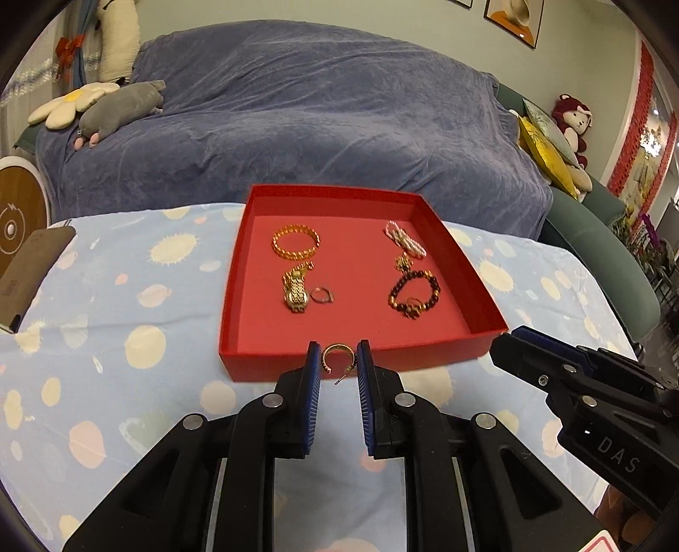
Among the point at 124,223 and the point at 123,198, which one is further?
the point at 123,198

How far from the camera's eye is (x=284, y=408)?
76 millimetres

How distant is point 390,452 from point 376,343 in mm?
170

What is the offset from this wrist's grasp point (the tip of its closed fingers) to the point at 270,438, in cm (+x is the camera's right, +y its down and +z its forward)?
(-2.1, 1.0, -6.4)

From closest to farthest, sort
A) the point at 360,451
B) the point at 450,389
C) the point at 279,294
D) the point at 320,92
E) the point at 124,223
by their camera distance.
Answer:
1. the point at 360,451
2. the point at 450,389
3. the point at 279,294
4. the point at 124,223
5. the point at 320,92

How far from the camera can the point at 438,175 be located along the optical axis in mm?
772

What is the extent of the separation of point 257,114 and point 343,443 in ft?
3.276

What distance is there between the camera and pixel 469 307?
26.0 centimetres

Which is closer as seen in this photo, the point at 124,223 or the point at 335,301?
the point at 335,301

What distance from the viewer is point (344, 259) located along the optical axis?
30.7 cm

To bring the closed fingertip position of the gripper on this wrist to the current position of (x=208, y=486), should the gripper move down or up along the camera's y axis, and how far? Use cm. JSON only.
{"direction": "down", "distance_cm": 2.2}

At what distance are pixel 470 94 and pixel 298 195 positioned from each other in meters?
1.365

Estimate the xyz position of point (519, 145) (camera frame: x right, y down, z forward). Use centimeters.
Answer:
(99.3, -78.4, 106.3)

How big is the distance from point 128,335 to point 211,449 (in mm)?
203

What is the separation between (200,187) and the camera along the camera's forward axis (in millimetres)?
678

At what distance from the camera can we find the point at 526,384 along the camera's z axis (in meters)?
0.222

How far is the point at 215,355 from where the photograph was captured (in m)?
0.198

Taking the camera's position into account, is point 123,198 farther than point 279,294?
Yes

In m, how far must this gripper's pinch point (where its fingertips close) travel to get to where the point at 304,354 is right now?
0.043

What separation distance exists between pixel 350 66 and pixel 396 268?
3.540ft

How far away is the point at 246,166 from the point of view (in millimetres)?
671

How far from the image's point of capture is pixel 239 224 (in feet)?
1.053

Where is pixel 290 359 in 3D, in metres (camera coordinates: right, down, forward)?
(-0.034, 0.048, 0.167)

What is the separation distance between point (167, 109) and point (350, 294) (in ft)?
4.063

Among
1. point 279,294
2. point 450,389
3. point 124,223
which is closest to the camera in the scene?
point 450,389

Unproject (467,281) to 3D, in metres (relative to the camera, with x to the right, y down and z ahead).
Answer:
(0.137, -0.004, 0.262)

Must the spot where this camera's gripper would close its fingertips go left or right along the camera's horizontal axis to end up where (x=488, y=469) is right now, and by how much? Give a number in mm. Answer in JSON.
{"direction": "right", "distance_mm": 37}
